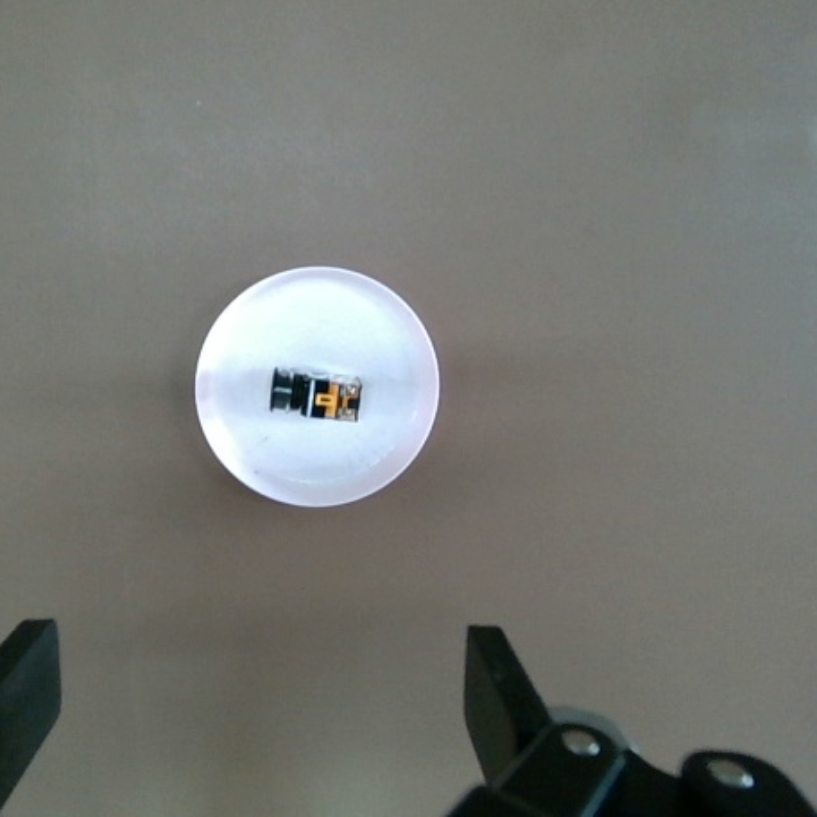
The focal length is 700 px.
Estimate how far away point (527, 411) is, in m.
0.560
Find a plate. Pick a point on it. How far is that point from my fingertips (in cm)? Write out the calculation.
Where the fingertips would meet: pixel (268, 642), depth: about 16.4 cm
Plate: pixel (314, 464), depth: about 55.3 cm
Ahead = object depth - fingertip depth = 55.3 - 16.4 = 38.9 cm
Right of the fingertips: about 1.1 cm
Down from the fingertips: about 0.0 cm
Straight-line distance = sqrt(ahead^2 + right^2 + down^2) = sqrt(38.9^2 + 1.1^2 + 0.0^2) = 38.9 cm
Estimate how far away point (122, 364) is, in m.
0.533
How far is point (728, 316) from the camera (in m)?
0.554
